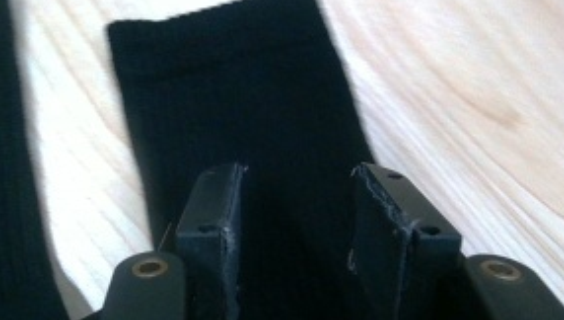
<question>Distance of point (44, 95) from the lens? A rough figure will do.</question>
<answer>approximately 13 centimetres</answer>
<question>checking depth order, point (389, 249) or point (352, 281) nearer the camera?</question>
<answer>point (389, 249)</answer>
<question>What distance separates point (367, 241) from the camera? A rough figure will do.</question>
<answer>approximately 9 centimetres</answer>
<question>Is point (32, 247) at less than 7.9 centimetres from the camera?</question>
<answer>no</answer>
<question>which is deeper point (16, 275) or point (401, 125)</question>
<answer>point (401, 125)</answer>
<question>how far is point (16, 275) from point (401, 125) in real life
A rough figure will do.</question>
<answer>approximately 13 centimetres</answer>
<question>Judging from the image, how far is point (44, 95) from point (352, 281)? A rough figure will do.</question>
<answer>approximately 11 centimetres</answer>
